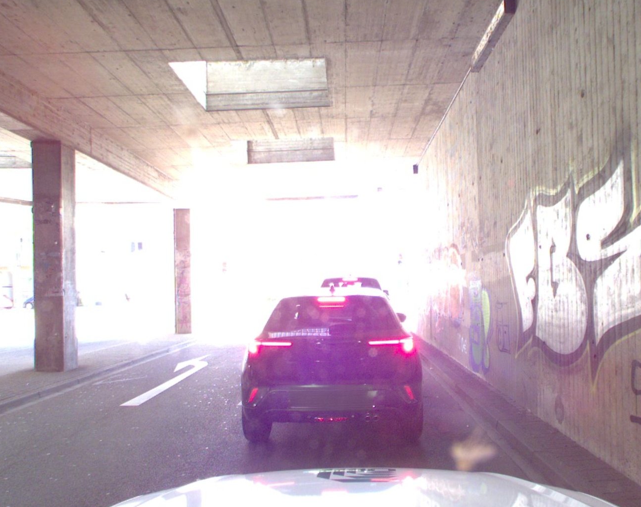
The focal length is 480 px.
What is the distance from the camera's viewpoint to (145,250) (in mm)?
49256

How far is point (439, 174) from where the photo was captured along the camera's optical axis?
10388 millimetres

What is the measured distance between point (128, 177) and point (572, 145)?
10077 mm

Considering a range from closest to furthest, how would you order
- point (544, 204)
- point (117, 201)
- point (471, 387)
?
point (544, 204) < point (471, 387) < point (117, 201)

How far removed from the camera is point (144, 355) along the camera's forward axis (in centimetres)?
1080

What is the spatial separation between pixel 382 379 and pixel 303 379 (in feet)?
2.36

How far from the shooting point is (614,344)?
3.55 metres

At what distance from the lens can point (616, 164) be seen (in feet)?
11.6

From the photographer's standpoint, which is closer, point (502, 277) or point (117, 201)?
point (502, 277)

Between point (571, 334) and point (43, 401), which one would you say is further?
point (43, 401)

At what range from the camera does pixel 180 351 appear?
11.9m

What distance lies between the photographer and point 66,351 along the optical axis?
881 centimetres

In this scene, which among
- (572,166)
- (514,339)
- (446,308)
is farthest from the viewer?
(446,308)

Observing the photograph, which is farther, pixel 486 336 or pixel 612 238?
pixel 486 336

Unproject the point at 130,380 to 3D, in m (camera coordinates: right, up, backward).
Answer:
(-3.14, -2.11, -8.13)

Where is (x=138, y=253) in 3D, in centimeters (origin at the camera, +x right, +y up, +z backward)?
(-1790, -19, -4949)

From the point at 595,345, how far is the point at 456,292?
514 centimetres

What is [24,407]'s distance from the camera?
6.47 m

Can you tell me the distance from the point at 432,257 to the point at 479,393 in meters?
5.52

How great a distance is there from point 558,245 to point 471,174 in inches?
136

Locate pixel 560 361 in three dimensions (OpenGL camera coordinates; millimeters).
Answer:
(2332, -1036, -4462)

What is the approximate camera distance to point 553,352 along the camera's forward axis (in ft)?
15.2

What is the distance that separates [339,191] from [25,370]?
11.1 meters
